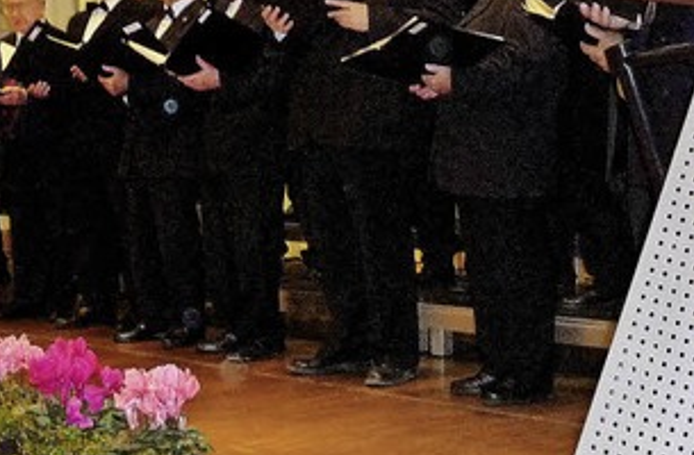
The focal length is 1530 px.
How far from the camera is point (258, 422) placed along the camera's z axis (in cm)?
387

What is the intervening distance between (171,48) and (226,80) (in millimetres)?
206

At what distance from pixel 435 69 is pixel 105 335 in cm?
218

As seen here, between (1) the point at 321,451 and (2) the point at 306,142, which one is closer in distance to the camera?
(1) the point at 321,451

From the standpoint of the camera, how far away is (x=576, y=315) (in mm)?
4353

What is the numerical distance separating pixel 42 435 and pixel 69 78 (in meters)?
2.82

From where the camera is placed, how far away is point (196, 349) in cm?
514

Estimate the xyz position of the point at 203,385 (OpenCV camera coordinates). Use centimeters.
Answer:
(-41, 45, 445)

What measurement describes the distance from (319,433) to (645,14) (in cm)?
134

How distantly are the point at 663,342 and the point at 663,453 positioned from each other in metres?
0.17

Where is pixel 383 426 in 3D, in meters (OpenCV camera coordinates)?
(0.09, 0.49, 3.77)

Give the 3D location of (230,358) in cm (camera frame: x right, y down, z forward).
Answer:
(-37, 41, 489)

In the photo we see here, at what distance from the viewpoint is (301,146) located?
4.46m

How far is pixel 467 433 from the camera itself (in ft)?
12.0

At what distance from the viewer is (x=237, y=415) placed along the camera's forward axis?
3973 mm

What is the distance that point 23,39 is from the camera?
547 cm

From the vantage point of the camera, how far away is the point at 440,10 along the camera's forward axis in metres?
4.26

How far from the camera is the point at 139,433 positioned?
287 cm

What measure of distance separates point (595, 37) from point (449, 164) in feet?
2.06
